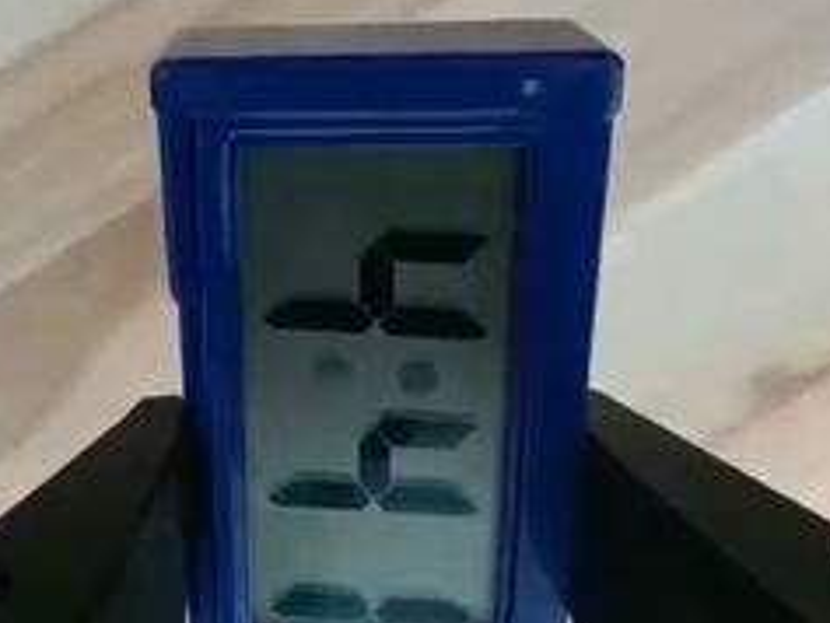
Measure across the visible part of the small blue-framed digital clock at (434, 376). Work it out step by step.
True size ≈ 3.3 cm
Endpoints: (187, 380), (586, 375)
Size in pixels = sqrt((586 - 187)^2 + (380 - 375)^2) = 399 px
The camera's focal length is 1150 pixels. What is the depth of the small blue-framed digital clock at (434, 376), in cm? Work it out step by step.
Distance from the camera = focal length * true size / size in pixels = 1150 * 3.3 / 399 = 9.5 cm
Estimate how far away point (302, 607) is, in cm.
10.1
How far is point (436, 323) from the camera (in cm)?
9.3
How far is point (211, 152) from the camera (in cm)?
8.8
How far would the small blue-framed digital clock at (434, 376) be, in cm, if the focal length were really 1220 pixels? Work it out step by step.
Distance from the camera = focal length * true size / size in pixels = 1220 * 3.3 / 399 = 10.1 cm
